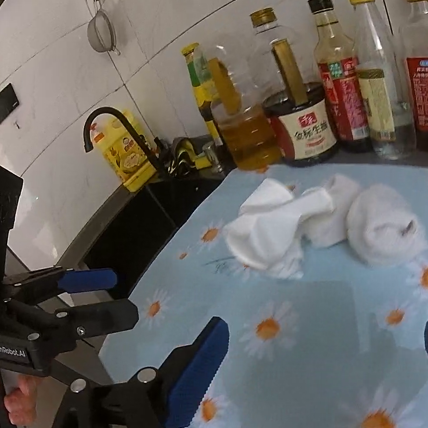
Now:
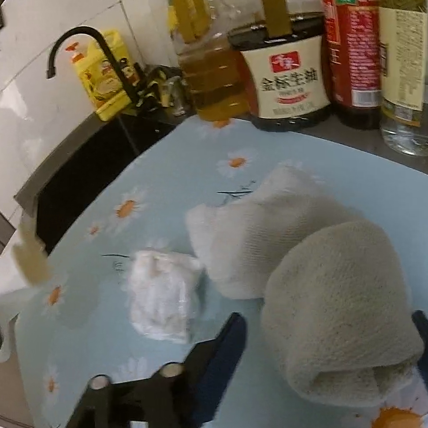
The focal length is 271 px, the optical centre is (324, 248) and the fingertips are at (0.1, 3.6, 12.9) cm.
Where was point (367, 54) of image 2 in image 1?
[355, 106]
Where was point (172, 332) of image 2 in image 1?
[295, 269]
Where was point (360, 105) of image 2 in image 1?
[358, 137]
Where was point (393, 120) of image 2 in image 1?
[380, 141]
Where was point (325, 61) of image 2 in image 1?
[330, 115]
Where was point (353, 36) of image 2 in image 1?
[346, 96]
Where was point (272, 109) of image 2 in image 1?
[303, 151]
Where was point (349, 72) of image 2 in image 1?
[347, 119]
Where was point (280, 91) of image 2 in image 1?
[308, 139]
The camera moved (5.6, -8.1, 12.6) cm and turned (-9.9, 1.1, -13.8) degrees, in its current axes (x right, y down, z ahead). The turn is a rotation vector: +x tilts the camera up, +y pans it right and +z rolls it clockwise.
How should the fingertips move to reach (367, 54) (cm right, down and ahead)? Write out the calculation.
Match in image 1: (355, 106)
Lens distortion: too large to triangulate
Estimated depth ~ 17.8 cm
Right of the camera ~ 3.5 cm
Down from the camera ~ -15.9 cm
From the fingertips = (right, down, depth) - fingertips = (3.5, -15.9, 17.8) - (0.1, 3.6, 12.9) = (3.4, -19.5, 4.9) cm
Would closing now pinch that exact spot? no
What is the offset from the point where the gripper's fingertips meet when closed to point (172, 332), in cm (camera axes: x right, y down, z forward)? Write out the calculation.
Match in image 1: (295, 269)
Lens distortion: too large to triangulate
Estimated depth ~ 13.6 cm
Right of the camera ~ -9.0 cm
Down from the camera ~ 4.9 cm
From the fingertips = (right, down, depth) - fingertips = (-9.0, 4.9, 13.6) - (0.1, 3.6, 12.9) = (-9.1, 1.3, 0.7) cm
Would closing now pinch that exact spot? no
